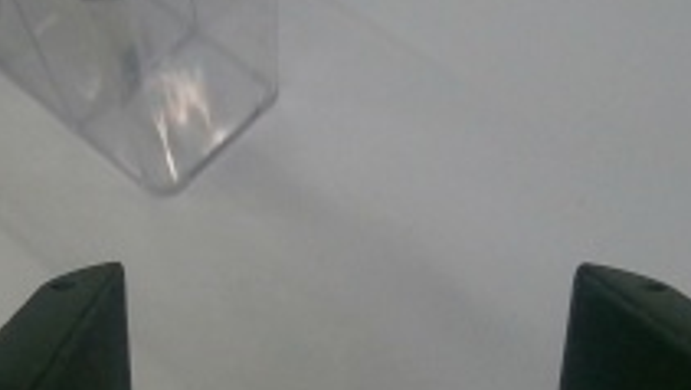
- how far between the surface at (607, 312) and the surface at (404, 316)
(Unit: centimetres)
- 12.6 cm
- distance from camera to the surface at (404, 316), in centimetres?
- 21.5 cm
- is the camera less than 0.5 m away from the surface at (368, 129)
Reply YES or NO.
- YES
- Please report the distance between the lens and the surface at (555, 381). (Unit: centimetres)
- 21.0 cm
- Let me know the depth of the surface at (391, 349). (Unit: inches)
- 8.3 in
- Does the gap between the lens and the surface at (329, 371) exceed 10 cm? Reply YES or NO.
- YES
